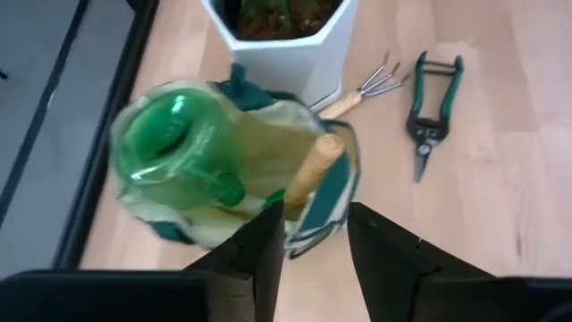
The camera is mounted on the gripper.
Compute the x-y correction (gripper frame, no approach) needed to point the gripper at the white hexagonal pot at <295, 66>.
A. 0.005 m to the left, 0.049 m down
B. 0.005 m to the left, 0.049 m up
B

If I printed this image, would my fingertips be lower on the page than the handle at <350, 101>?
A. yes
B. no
A

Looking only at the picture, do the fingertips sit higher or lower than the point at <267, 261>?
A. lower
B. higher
B

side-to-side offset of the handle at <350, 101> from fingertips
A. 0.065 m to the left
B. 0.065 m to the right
B

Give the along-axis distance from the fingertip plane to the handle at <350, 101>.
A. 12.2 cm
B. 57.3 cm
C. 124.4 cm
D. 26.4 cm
D

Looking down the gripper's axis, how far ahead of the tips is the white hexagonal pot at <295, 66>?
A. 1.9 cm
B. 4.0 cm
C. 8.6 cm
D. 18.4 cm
D

